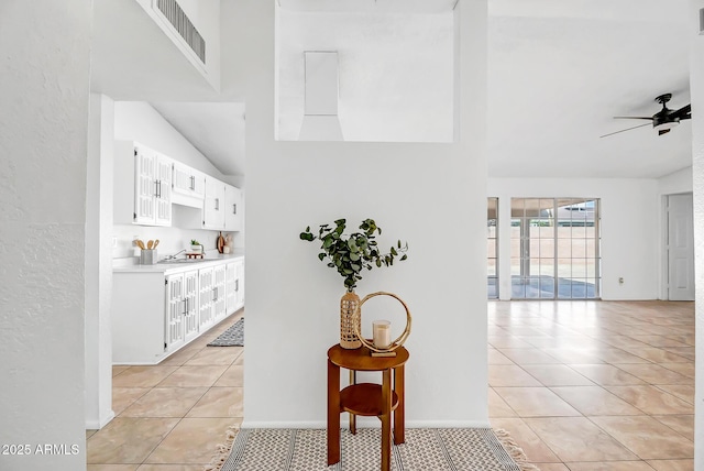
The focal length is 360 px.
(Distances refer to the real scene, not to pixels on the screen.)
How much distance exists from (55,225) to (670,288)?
902 cm

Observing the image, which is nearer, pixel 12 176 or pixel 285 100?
pixel 12 176

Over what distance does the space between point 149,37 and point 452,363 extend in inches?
93.4

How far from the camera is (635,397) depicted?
2686mm

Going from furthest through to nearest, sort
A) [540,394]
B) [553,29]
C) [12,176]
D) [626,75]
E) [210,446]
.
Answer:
[626,75] → [553,29] → [540,394] → [210,446] → [12,176]

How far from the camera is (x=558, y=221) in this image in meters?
6.84

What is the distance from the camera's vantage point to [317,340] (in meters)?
2.21

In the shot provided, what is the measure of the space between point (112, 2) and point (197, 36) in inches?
21.9

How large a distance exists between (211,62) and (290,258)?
49.0 inches

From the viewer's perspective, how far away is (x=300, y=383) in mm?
2207

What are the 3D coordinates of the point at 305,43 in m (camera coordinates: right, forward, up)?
(-0.42, 3.21, 1.73)

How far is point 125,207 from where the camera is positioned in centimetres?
337

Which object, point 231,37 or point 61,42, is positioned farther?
point 231,37

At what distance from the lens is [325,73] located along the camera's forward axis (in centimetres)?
334

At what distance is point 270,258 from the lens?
2.20m

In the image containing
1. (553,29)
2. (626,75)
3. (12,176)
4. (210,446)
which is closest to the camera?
(12,176)

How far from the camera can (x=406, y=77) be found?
3.82 m

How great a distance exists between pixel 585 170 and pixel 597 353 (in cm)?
398

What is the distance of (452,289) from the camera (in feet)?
7.31

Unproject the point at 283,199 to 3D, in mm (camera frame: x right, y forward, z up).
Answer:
(-426, 2205, 221)

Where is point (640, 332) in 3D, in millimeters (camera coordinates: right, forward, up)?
(3654, 4508, -1232)

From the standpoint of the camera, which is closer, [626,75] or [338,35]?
[338,35]

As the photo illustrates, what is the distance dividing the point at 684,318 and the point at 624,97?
348cm
